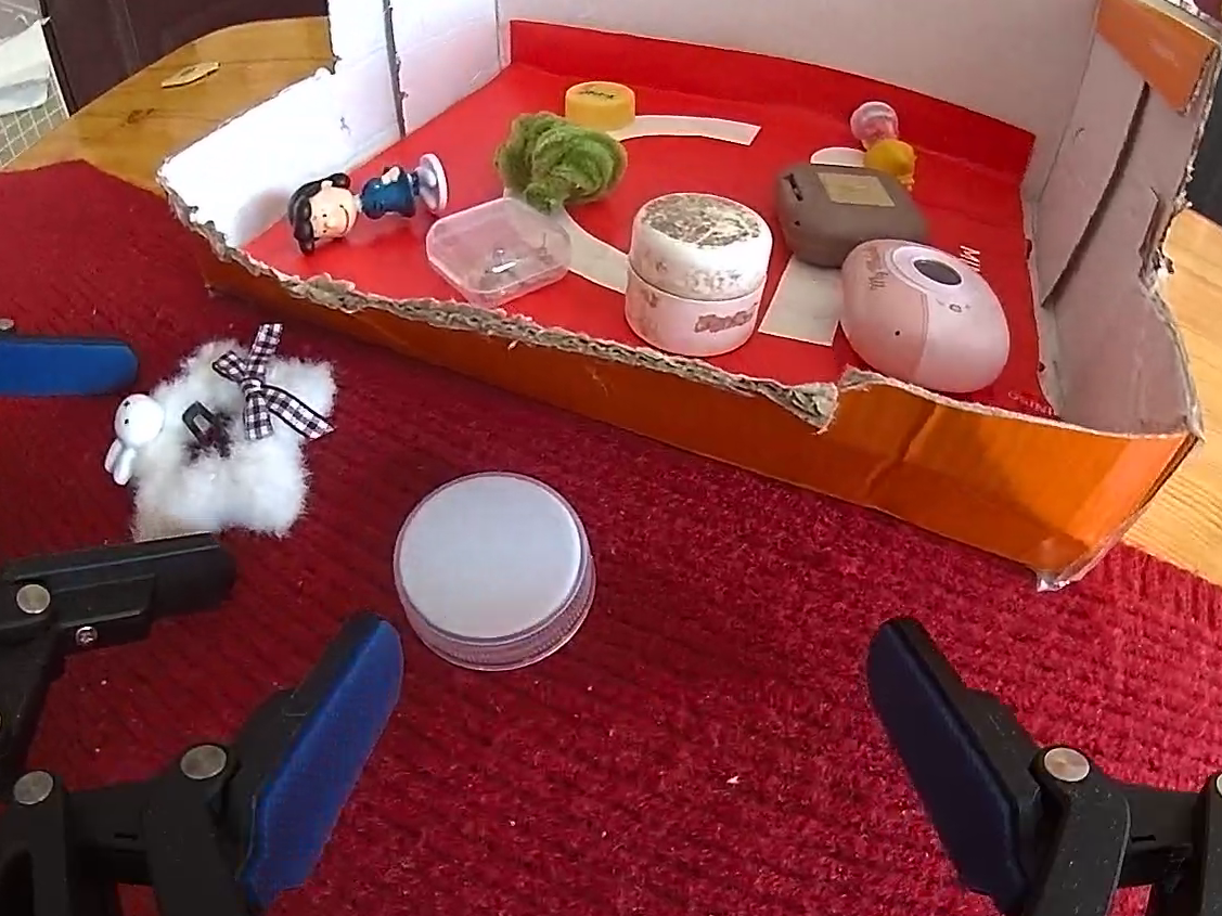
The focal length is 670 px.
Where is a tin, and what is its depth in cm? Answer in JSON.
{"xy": [496, 570], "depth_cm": 12.2}
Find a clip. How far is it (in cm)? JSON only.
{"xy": [230, 446], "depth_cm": 14.3}
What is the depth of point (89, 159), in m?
0.296
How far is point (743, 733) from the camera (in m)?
0.114
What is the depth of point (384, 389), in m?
0.164
